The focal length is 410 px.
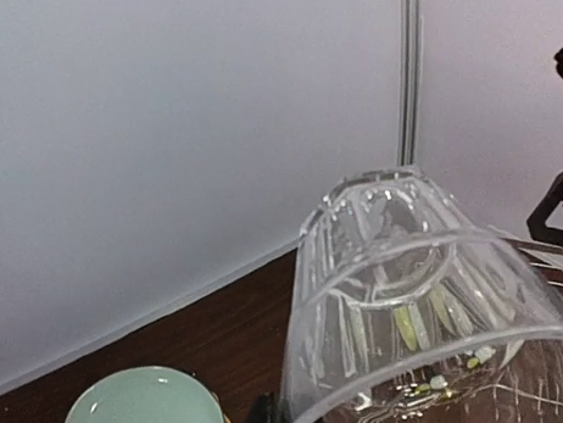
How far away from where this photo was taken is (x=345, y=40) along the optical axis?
702mm

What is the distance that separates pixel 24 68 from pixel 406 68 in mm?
724

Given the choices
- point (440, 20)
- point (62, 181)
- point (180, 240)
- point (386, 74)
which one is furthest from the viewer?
point (386, 74)

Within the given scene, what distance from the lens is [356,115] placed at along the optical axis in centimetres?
79.5

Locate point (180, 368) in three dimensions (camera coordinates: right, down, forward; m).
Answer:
(-0.146, 0.230, 0.557)

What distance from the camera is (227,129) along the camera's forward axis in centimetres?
62.9

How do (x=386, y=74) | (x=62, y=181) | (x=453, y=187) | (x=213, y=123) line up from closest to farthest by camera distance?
(x=62, y=181)
(x=213, y=123)
(x=386, y=74)
(x=453, y=187)

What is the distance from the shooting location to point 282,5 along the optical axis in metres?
0.597

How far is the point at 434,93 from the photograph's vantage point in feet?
2.664

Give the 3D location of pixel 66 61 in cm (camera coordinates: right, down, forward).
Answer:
(-27.0, -18.7, 44.3)

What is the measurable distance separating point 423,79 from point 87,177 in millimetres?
692

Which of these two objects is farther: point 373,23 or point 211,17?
point 373,23

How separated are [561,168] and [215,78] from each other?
0.627 metres

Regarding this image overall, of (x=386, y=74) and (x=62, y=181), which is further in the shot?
(x=386, y=74)

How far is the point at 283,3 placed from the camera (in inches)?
23.49

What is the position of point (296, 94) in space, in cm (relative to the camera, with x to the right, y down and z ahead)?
(2.6, -20.0, 68.4)

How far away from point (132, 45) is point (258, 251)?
43.4cm

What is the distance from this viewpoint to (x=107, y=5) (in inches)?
17.52

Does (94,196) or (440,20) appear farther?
(440,20)

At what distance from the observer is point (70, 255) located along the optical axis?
54.2 centimetres

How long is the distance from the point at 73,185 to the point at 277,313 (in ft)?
1.191

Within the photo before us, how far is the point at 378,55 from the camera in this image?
768 millimetres

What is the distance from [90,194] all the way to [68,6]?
0.256 metres
